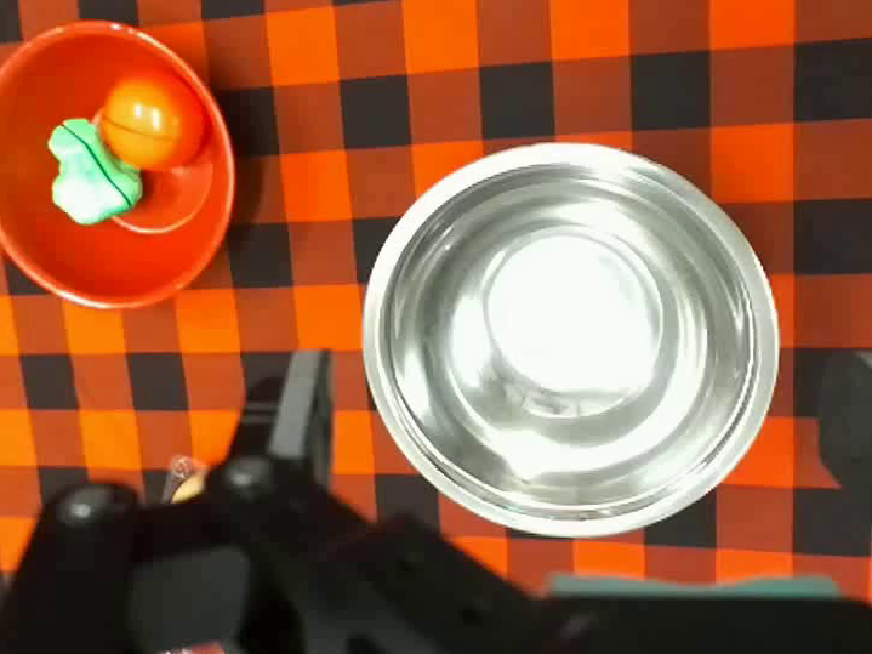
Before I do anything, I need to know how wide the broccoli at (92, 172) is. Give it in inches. 2.2
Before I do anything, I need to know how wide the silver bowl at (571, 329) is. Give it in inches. 8.0
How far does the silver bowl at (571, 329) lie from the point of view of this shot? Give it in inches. 19.7
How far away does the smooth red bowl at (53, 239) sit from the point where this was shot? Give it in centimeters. 53.0
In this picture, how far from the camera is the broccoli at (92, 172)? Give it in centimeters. 50.7
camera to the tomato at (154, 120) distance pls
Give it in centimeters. 49.7
